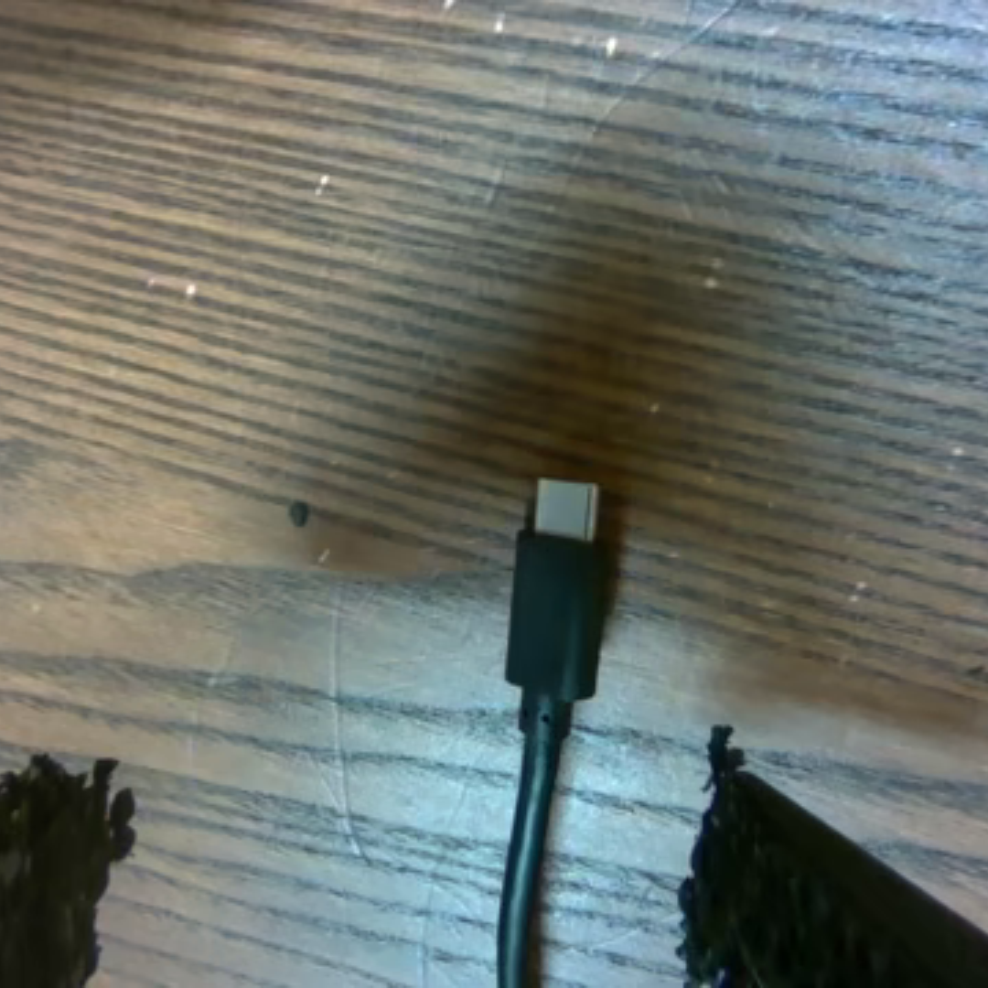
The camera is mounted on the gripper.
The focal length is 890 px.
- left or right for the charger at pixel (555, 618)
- right
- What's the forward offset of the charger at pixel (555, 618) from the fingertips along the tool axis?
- 2.3 centimetres
